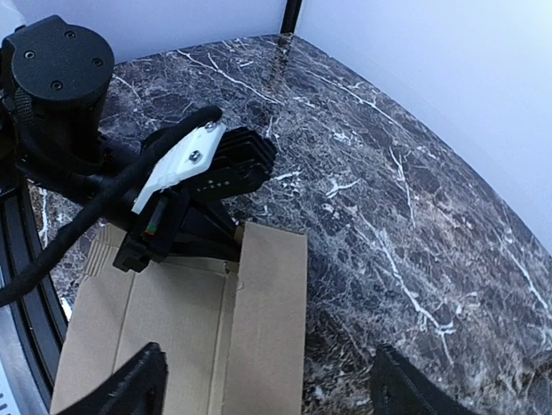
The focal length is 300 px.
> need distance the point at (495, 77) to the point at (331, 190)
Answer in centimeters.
42.3 centimeters or so.
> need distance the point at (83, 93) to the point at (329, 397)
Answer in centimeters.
30.4 centimeters or so.
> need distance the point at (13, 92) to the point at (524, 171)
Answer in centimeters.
73.7 centimeters or so.
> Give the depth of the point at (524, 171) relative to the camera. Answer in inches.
Looks like 18.6 inches.
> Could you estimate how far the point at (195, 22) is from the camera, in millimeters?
The point at (195, 22) sits about 612 millimeters away.
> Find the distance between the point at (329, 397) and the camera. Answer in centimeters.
Maybe 24.8 centimeters.
